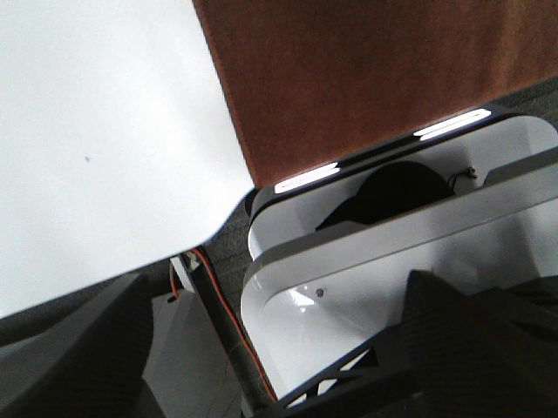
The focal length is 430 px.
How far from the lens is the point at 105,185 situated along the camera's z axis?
0.26m

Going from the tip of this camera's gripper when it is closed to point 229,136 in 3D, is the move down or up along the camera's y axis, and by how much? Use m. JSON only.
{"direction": "up", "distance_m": 0.063}

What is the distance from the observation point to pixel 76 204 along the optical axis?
26.9 centimetres

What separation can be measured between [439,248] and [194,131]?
163 millimetres

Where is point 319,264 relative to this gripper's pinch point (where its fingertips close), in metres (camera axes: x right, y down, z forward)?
(0.027, 0.015, 0.148)

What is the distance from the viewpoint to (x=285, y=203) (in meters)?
0.68

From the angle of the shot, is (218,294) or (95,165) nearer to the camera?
(95,165)

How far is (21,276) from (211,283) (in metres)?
0.80

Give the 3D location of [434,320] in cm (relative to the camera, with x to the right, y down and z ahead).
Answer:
(3.7, 3.1, 10.2)

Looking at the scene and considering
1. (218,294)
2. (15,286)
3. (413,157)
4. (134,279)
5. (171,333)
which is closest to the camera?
(134,279)

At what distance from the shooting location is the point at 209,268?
40.81 inches

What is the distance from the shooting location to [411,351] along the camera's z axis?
116 millimetres

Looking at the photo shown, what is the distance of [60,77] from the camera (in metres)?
0.24

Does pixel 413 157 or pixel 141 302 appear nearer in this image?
pixel 141 302

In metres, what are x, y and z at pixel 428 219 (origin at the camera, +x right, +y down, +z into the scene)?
(0.090, 0.017, 0.258)

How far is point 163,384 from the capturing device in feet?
2.72

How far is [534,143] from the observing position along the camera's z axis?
65.7cm

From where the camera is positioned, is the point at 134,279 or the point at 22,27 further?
the point at 22,27

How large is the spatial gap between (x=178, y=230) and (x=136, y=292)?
0.17 m

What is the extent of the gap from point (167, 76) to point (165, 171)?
0.186ft

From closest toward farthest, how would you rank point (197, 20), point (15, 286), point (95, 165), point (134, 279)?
point (134, 279)
point (197, 20)
point (95, 165)
point (15, 286)

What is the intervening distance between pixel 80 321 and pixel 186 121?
6.91 inches

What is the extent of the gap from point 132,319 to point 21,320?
117.4 cm

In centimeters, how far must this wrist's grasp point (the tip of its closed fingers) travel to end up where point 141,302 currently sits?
3.6

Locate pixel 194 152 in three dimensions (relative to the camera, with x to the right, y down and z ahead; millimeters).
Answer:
(-49, -22, 257)

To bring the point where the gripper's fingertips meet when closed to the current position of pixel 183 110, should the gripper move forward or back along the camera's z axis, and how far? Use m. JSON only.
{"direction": "forward", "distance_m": 0.128}

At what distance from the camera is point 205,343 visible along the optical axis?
102.9 cm
